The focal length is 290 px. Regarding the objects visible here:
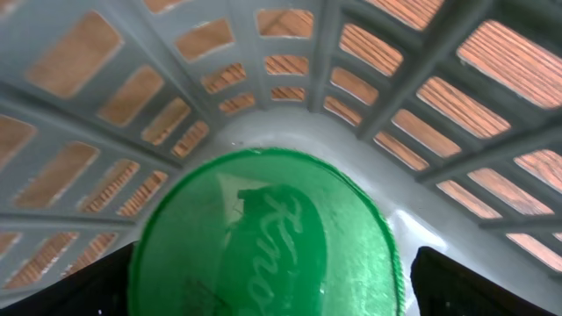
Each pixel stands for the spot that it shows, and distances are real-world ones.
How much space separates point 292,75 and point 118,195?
0.089 m

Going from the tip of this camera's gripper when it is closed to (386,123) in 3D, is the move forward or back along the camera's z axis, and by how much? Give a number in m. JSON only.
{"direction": "forward", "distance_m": 0.023}

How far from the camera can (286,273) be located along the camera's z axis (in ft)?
0.222

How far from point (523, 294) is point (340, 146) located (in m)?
0.112

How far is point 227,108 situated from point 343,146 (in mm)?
62

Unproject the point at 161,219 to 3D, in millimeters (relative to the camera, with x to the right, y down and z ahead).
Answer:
(-30, 15, 71)

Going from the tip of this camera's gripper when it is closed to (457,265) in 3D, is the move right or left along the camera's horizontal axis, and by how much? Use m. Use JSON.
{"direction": "right", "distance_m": 0.049}

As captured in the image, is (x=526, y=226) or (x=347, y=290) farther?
(x=526, y=226)

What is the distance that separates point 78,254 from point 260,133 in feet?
0.325

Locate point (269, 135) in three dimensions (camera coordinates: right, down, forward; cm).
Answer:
(-0.7, -1.2, 15.2)

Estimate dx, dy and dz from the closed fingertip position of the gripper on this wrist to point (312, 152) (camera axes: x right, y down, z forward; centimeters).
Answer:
(1.7, -3.7, 5.6)

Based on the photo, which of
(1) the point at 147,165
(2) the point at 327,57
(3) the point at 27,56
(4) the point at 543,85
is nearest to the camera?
(3) the point at 27,56

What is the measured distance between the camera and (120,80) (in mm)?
88

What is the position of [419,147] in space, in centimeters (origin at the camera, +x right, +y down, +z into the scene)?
(5.8, -0.5, 12.0)

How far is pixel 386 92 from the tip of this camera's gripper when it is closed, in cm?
6.9

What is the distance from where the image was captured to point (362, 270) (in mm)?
68

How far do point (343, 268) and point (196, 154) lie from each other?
0.334 ft

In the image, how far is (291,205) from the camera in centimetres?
7.1

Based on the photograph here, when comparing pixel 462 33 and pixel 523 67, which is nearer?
pixel 462 33

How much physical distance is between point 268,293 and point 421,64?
7.4cm

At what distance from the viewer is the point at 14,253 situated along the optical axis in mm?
96

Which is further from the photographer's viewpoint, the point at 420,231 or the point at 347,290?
the point at 420,231

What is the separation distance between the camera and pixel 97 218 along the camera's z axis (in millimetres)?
119

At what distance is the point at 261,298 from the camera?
0.219 feet

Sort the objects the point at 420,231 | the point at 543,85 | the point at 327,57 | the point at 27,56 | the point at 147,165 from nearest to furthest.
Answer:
the point at 27,56 → the point at 327,57 → the point at 147,165 → the point at 420,231 → the point at 543,85

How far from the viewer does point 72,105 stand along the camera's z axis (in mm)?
81

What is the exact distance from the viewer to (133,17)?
0.078 metres
